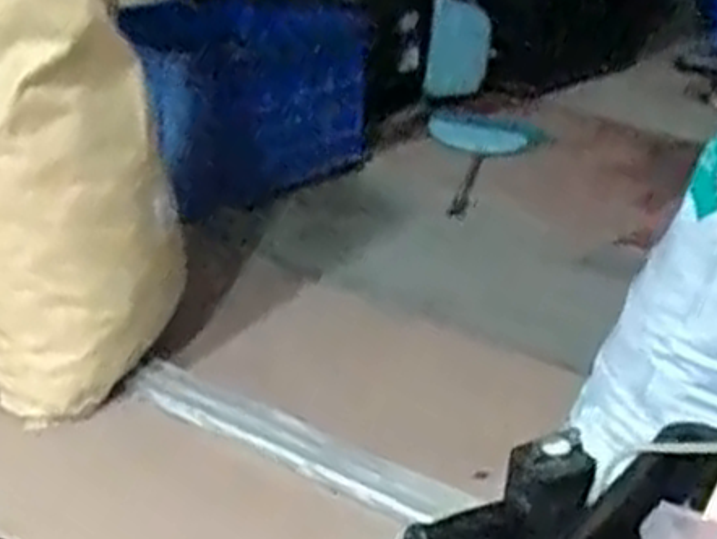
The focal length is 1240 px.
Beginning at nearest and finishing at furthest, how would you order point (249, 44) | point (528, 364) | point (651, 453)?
point (651, 453) < point (528, 364) < point (249, 44)

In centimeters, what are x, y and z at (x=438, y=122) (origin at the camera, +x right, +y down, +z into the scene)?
(18.8, -34.2, 287.6)

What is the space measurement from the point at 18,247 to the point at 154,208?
170mm

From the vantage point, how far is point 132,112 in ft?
5.148

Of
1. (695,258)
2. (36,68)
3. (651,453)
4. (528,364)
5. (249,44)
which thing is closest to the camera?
(651,453)

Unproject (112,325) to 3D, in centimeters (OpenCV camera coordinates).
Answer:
(-30.6, 6.9, 161.2)

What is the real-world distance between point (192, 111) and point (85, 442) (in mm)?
1147

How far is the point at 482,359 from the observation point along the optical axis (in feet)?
5.979

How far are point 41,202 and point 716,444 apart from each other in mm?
898

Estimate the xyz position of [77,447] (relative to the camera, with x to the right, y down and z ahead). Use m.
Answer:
(-0.343, 0.218, 1.587)

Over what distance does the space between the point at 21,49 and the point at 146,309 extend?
35.4 centimetres

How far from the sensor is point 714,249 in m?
1.149

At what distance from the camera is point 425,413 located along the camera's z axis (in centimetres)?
186.5

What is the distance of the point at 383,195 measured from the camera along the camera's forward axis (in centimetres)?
268.6

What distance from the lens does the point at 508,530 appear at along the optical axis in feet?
3.495

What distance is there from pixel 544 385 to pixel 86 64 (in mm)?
764

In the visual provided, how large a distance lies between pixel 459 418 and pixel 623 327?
585mm

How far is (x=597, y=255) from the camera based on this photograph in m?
2.313

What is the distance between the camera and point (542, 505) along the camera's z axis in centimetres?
107.0

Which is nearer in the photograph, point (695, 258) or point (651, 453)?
point (651, 453)

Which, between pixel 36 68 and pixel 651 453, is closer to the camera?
pixel 651 453

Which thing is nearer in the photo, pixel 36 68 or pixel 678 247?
pixel 678 247

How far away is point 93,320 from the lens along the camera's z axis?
5.243 ft
